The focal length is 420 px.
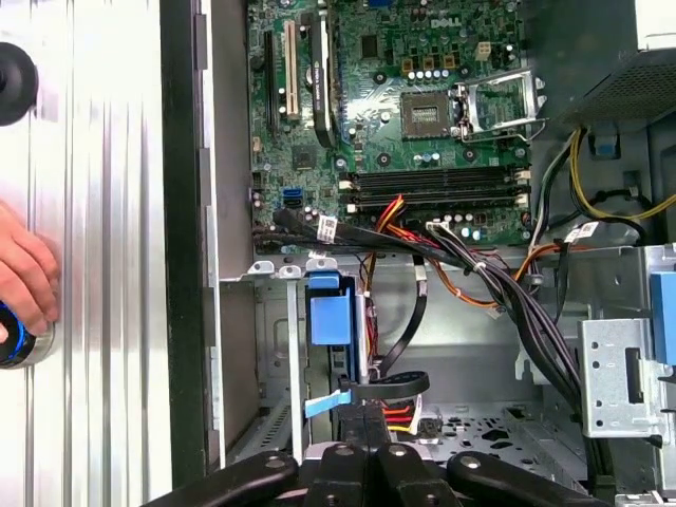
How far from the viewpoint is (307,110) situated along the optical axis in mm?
376

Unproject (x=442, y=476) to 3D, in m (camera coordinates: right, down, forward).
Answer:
(0.027, 0.055, 0.105)

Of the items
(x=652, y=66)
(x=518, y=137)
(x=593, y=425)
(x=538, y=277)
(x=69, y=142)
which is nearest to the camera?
(x=593, y=425)

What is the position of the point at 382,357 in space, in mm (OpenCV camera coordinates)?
(39, 83, 348)

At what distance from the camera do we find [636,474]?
0.227 meters

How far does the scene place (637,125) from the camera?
0.344 m

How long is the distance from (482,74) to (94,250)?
39.9 centimetres

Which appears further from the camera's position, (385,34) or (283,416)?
(385,34)

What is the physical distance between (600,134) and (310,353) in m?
0.319

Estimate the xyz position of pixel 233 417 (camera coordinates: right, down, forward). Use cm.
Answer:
(-7.3, 11.4, 29.7)

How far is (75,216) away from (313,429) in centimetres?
33.2

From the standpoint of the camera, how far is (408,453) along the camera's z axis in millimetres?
110

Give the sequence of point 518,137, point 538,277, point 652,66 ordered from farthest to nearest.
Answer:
point 518,137
point 538,277
point 652,66

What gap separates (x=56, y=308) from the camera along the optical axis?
40.4 centimetres

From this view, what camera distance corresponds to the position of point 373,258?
1.051 feet

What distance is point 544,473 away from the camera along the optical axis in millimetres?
260

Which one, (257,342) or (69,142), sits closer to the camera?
(257,342)

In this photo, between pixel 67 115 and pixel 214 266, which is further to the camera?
pixel 67 115

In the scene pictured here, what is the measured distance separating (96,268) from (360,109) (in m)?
0.296

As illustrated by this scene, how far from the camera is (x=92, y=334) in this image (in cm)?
40.6

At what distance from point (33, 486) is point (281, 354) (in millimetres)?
281

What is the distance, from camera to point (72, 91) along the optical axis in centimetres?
41.7

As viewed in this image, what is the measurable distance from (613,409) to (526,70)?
26.6 cm
